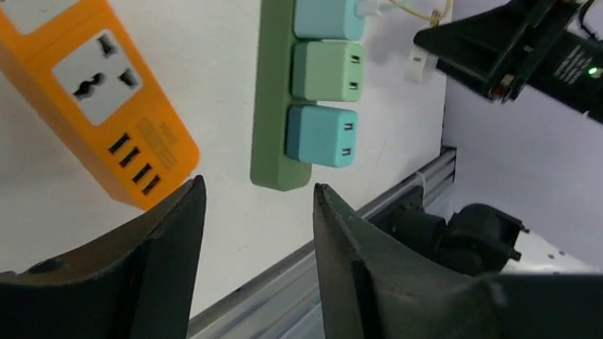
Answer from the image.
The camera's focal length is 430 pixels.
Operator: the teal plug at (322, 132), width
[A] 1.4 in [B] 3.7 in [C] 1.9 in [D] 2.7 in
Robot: C
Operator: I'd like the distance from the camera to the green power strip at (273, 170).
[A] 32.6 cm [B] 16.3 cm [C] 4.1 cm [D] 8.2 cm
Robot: A
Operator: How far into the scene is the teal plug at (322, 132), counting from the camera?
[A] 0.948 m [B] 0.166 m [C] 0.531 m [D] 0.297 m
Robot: D
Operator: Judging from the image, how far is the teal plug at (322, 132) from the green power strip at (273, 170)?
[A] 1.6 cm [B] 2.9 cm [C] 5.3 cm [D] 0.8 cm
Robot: C
